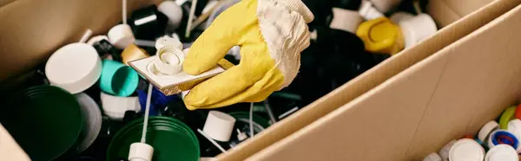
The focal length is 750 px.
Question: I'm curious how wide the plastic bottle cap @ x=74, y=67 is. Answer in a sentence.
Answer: The width across the plastic bottle cap @ x=74, y=67 works out to 6.7 centimeters.

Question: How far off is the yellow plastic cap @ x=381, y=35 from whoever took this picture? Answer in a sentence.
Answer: The picture puts the yellow plastic cap @ x=381, y=35 at a depth of 98.5 centimeters.

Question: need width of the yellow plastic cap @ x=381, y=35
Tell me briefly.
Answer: Width-wise, the yellow plastic cap @ x=381, y=35 comes in at 6.3 centimeters.

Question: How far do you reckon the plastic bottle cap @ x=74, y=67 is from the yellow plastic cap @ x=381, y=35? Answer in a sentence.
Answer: The distance from the plastic bottle cap @ x=74, y=67 to the yellow plastic cap @ x=381, y=35 is 39.5 centimeters.

